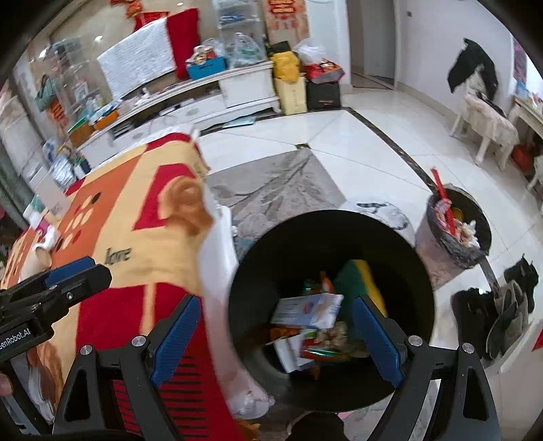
### Give me the range from the camera to the spot at (381, 310).
(A) 21.7 cm
(B) 10.5 cm
(A)

### Which lies at a shorter distance from the camera: the spot at (333, 364) or the spot at (397, 211)?
(A) the spot at (397, 211)
(B) the spot at (333, 364)
(B)

### Quick check: how far is the spot at (397, 211) from the spot at (420, 93)?
(A) 529.2 cm
(B) 765.4 cm
(C) 253.0 cm
(D) 365.9 cm
(C)

